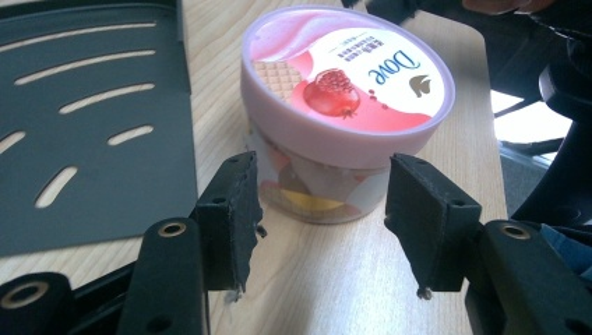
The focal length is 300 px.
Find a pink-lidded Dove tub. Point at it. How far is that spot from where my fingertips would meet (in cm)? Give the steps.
Where the fingertips would meet: at (321, 187), depth ≈ 11.4 cm
Pink-lidded Dove tub: at (348, 84), depth ≈ 12.4 cm
Forward = object depth - fingertip depth = 12.4 - 11.4 = 1.0 cm
Right of the fingertips ≈ 1.2 cm
Down from the fingertips ≈ -4.2 cm
Total distance = √(forward² + right² + down²) = √(1.0² + 1.2² + (-4.2)²) = 4.5 cm
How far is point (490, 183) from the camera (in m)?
0.202
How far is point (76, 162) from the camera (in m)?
0.159
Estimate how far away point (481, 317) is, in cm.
6.6
